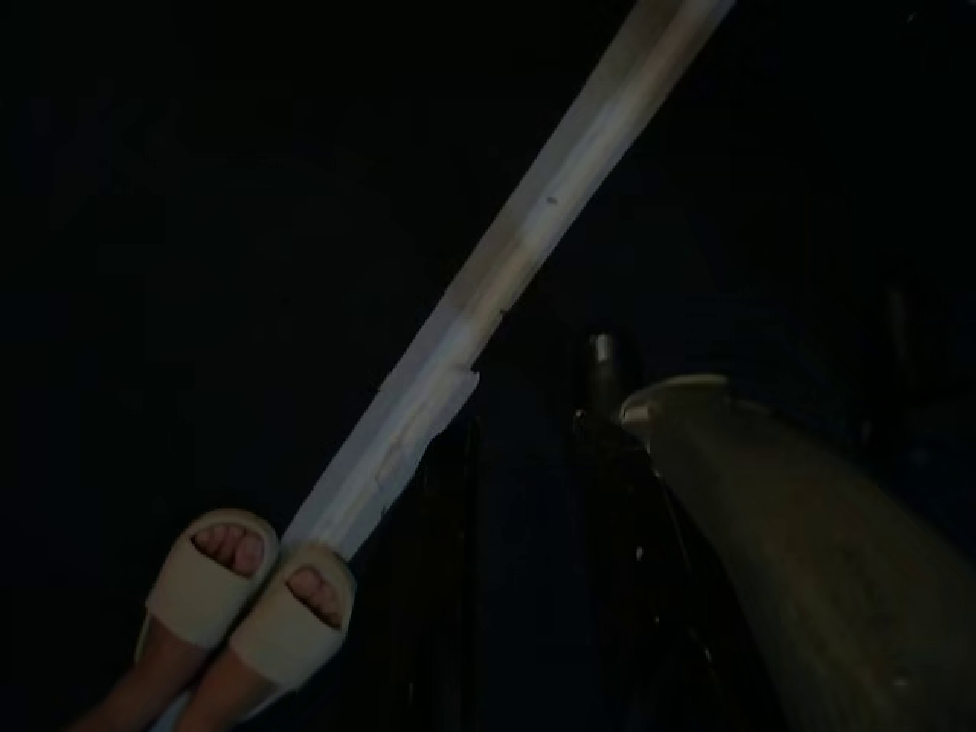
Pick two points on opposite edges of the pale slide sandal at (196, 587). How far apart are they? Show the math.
True size ≈ 9.7 cm
Edges: (162, 567), (240, 612)
Apparent size = √((240 − 162)² + (612 − 567)²) = 90 px
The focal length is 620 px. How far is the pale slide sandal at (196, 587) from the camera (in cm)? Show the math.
Distance = focal length × true size ÷ apparent size = 620 × 9.7 ÷ 90 = 66.8 cm
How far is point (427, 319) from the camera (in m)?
0.639
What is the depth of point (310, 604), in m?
0.676
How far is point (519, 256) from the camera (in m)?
0.633
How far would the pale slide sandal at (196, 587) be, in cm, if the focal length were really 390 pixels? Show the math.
Distance = focal length × true size ÷ apparent size = 390 × 9.7 ÷ 90 = 42.0 cm
